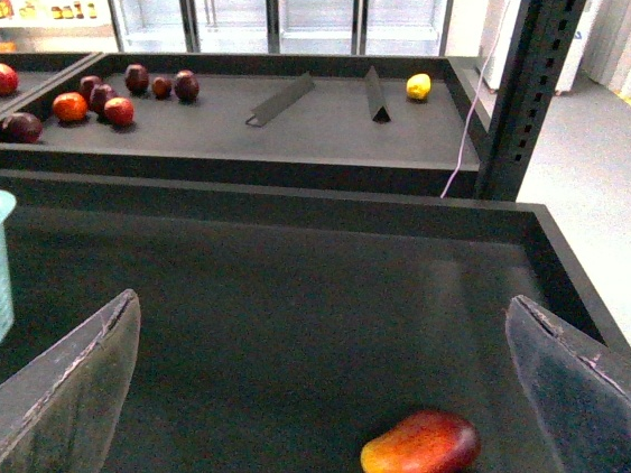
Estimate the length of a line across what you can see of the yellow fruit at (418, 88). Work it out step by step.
True span ≈ 8.5 cm
Edges: (418, 73), (418, 101)
Span in the image = 101 - 73 = 28 px
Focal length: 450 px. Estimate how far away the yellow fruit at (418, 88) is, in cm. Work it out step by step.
Depth = focal length · true span / span in the image = 450 · 8.5 / 28 = 136.6 cm
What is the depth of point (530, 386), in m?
0.09
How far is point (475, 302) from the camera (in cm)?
66.4
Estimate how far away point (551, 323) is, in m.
0.09
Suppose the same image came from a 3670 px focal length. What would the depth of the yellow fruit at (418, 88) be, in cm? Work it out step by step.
Depth = focal length · true span / span in the image = 3670 · 8.5 / 28 = 1114.1 cm
